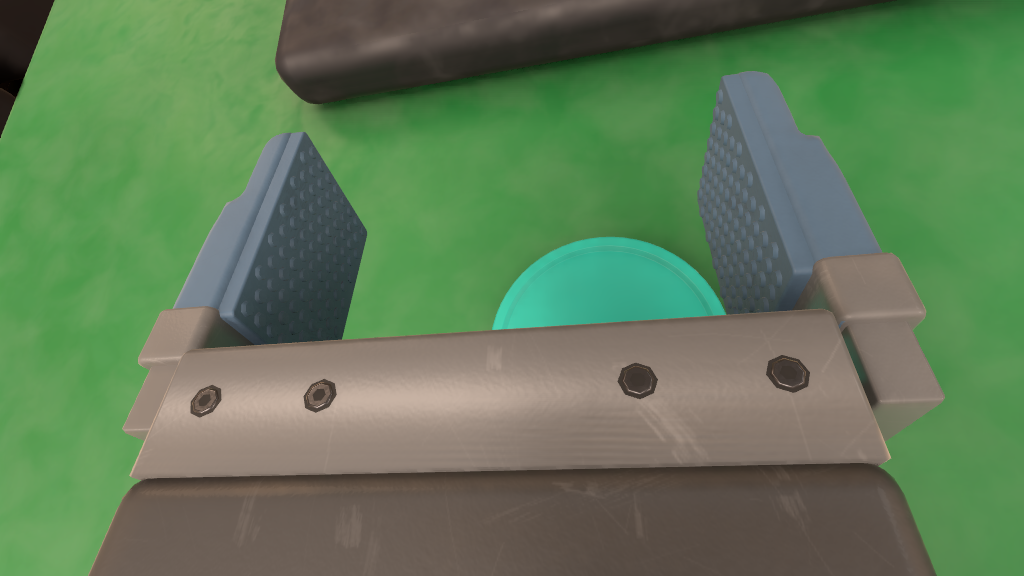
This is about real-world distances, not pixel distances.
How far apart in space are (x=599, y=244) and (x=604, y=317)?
3.5 cm

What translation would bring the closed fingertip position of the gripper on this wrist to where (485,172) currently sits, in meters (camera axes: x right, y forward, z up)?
(-0.018, 0.201, 0.045)

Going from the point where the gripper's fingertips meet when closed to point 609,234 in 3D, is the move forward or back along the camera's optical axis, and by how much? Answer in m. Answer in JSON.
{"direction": "forward", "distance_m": 0.167}

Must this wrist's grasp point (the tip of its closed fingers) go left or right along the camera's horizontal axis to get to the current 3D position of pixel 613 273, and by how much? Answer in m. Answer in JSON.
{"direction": "right", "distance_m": 0.046}

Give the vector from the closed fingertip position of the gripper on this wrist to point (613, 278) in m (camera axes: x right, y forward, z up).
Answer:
(0.046, 0.098, -0.027)

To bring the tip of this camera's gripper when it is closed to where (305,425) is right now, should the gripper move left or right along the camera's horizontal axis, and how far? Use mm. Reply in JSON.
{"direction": "left", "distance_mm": 28}

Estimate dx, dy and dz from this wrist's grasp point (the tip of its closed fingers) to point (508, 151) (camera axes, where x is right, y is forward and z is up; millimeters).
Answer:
(-3, 202, 59)

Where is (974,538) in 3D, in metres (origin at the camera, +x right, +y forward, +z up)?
(0.197, 0.211, -0.106)

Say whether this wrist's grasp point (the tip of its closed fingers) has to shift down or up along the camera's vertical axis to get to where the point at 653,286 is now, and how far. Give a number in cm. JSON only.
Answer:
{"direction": "down", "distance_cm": 3.0}

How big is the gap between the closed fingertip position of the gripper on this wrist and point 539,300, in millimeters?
110

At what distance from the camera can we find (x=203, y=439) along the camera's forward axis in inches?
2.70

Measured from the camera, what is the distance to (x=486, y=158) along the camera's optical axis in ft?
1.089

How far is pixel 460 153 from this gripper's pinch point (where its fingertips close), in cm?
22.2

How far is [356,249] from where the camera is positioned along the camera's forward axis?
140 mm

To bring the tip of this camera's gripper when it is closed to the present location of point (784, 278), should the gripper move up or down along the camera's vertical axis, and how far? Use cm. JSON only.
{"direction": "down", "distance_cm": 3.0}

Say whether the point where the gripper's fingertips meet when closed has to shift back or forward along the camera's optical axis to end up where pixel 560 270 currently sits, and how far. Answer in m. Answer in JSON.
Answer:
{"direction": "forward", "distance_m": 0.106}

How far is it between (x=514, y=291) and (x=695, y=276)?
0.081 metres

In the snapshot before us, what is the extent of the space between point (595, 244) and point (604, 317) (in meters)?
0.035

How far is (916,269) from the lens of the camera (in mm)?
250

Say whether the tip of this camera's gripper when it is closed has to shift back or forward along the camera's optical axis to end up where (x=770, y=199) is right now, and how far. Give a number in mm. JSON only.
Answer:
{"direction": "back", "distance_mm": 43}
